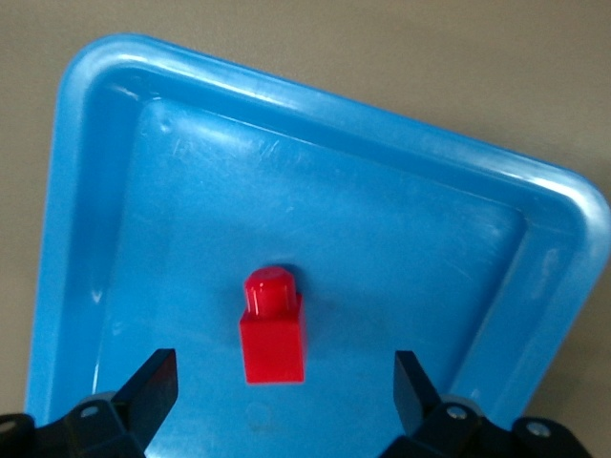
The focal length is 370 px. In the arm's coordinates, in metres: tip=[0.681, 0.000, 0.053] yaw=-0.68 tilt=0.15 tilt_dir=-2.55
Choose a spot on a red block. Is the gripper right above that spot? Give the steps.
Red block: at (272, 323)
Spot straight below the gripper: (289, 348)
Offset right in the picture ≈ -0.009 m
Offset up in the picture ≈ 0.014 m
Picture right, in the arm's axes = (cos(yaw), sin(yaw)) = (cos(-0.68), sin(-0.68)) = (0.778, -0.629)
Picture up, in the arm's axes = (-sin(yaw), cos(yaw)) = (0.629, 0.778)
Move = offset right · picture right + offset up · picture up = -0.009 · (0.778, -0.629) + 0.014 · (0.629, 0.778) = (0.002, 0.017) m
Goal = tip + move = (0.681, 0.000) + (0.002, 0.017) = (0.683, 0.017) m
Distance to move = √(0.002² + 0.017²) = 0.017 m
Lined up (within 0.02 m)? 0.017 < 0.02, so yes
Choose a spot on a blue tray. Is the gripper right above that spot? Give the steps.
Blue tray: at (449, 247)
Spot straight below the gripper: (289, 348)
Offset right in the picture ≈ 0.085 m
Offset up in the picture ≈ 0.044 m
Picture right, in the arm's axes = (cos(yaw), sin(yaw)) = (cos(-0.68), sin(-0.68)) = (0.778, -0.629)
Picture up, in the arm's axes = (-sin(yaw), cos(yaw)) = (0.629, 0.778)
Move = offset right · picture right + offset up · picture up = 0.085 · (0.778, -0.629) + 0.044 · (0.629, 0.778) = (0.094, -0.019) m
Goal = tip + move = (0.681, 0.000) + (0.094, -0.019) = (0.775, -0.019) m
Distance to move = √(0.094² + (-0.019)²) = 0.096 m
Lined up (within 0.02 m)? 0.096 ≥ 0.02, so no
